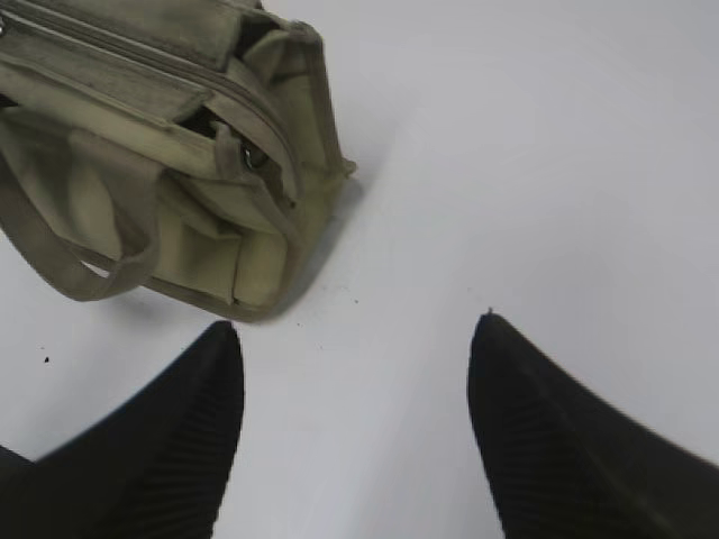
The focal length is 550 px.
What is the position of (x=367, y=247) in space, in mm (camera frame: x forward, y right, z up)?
(433, 5, 1)

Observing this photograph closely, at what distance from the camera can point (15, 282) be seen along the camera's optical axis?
42.9 cm

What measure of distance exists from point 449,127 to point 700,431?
0.296 m

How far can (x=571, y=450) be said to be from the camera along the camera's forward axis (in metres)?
0.072

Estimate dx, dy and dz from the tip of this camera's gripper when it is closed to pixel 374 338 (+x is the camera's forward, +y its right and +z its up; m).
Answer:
(0.275, 0.010, -0.039)

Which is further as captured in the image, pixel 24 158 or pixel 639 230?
pixel 639 230

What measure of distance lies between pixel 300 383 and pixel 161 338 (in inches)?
4.27

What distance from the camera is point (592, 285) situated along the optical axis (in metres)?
0.410

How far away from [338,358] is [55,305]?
0.715 feet

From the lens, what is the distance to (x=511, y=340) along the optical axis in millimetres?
105

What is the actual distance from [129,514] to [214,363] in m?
0.035

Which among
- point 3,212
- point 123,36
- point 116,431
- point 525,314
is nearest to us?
point 116,431

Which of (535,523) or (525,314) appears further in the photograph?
(525,314)

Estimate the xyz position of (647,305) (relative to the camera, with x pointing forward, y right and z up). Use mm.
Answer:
(400, 206, -41)

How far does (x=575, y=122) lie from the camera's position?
48.4 centimetres

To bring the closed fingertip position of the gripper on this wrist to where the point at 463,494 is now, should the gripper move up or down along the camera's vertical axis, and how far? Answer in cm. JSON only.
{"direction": "down", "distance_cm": 12.7}

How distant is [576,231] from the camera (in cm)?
43.2

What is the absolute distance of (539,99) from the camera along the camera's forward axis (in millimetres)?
498

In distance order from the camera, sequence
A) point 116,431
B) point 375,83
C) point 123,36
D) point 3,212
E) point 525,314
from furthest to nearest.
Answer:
1. point 375,83
2. point 525,314
3. point 3,212
4. point 123,36
5. point 116,431

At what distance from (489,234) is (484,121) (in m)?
0.115

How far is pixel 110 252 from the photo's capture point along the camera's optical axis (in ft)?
1.257

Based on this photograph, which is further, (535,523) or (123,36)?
(123,36)

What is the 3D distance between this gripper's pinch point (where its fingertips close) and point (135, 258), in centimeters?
22.9

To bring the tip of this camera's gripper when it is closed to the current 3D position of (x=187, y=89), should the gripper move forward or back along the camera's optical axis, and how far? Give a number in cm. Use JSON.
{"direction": "forward", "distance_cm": 16.3}

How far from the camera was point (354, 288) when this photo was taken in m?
0.416

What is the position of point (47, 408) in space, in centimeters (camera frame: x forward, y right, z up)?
(38.0, -21.5, -10.9)

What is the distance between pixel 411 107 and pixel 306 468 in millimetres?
317
